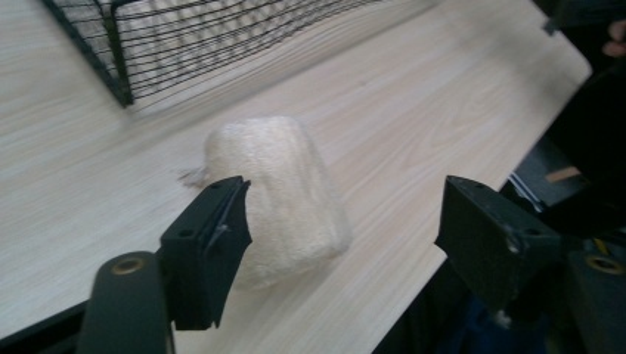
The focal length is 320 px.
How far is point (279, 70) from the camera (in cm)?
24.9
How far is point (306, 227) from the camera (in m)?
0.140
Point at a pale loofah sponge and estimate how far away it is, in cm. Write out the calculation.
Pixel: (259, 148)
Edge pixels: (257, 118), (296, 273)
Span in the image = √((296 - 257)² + (273 - 118)²) = 160 px
Physical span ≈ 7.6 cm
Depth = focal length · physical span / span in the image = 320 · 7.6 / 160 = 15.2 cm
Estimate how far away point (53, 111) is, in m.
0.179
